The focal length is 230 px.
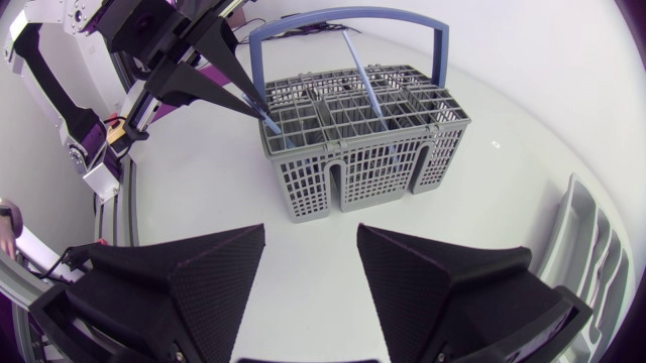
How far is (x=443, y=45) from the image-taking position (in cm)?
19.9

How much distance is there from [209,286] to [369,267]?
0.07 m

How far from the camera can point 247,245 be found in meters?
0.09

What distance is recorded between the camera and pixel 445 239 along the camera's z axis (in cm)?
23.9

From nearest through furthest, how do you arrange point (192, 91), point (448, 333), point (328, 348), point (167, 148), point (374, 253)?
point (448, 333)
point (374, 253)
point (192, 91)
point (328, 348)
point (167, 148)

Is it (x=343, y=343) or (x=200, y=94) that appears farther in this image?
(x=343, y=343)

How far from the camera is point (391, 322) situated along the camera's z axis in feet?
0.24

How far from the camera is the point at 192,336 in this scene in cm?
4.7

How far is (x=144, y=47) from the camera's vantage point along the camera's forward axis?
0.12 metres

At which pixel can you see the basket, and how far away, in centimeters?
[364,151], 21.2 centimeters

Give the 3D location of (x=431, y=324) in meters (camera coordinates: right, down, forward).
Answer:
(0.033, 0.043, 0.047)

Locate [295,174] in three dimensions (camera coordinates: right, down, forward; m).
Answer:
(-0.018, 0.005, 0.219)

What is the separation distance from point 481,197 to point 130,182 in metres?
0.60

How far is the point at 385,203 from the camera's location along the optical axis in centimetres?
28.6

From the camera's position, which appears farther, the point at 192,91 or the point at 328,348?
the point at 328,348

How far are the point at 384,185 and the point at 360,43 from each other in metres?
0.67

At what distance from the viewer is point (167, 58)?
131 millimetres

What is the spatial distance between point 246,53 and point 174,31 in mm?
732
